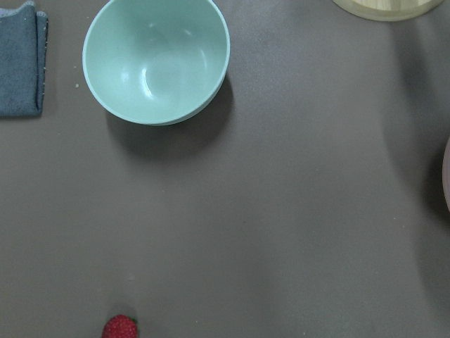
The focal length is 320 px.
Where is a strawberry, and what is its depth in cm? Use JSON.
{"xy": [121, 327], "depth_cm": 29.4}
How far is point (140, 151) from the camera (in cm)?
33.6
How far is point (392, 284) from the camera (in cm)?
29.6
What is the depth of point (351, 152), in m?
0.314
